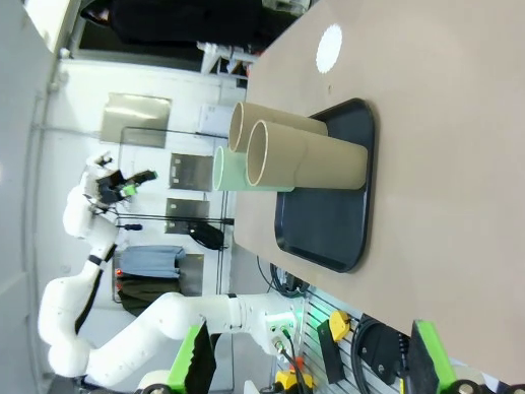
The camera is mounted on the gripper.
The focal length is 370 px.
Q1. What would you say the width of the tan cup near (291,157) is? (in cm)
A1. 7.2

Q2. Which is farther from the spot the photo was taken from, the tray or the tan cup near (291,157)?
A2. tray

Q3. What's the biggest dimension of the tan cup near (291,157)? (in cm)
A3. 16.8

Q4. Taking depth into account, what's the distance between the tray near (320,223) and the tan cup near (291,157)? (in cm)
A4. 21.0

